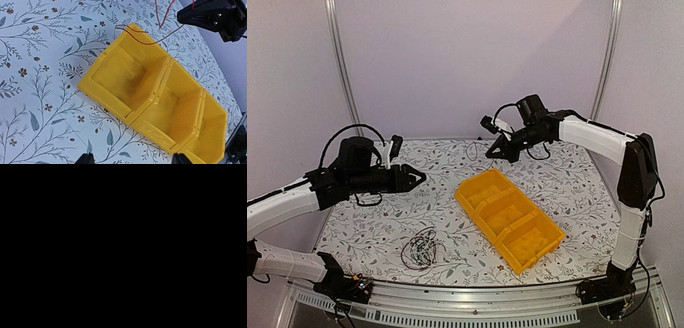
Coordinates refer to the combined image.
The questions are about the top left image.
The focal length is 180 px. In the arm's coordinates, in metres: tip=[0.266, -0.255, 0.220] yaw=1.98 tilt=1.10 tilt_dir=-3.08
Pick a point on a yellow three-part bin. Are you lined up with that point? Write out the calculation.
Yellow three-part bin: at (108, 100)
Where the gripper would land, going straight down: (58, 161)
Error right in the picture: about 0.067 m
Error up in the picture: about 0.114 m
Picture right, in the arm's axes = (cos(yaw), sin(yaw)) = (cos(1.98), sin(1.98)) = (-0.398, 0.917)
Picture up, in the arm's axes = (-sin(yaw), cos(yaw)) = (-0.917, -0.398)
Move = error right * picture right + error up * picture up = 0.067 * (-0.398, 0.917) + 0.114 * (-0.917, -0.398) = (-0.131, 0.016) m
Goal = tip + move = (0.266, -0.255) + (-0.131, 0.016) = (0.135, -0.239) m
Distance to move = sqrt((-0.131)^2 + 0.016^2) = 0.132 m
Lined up (within 0.02 m)? 0.132 >= 0.02, so no
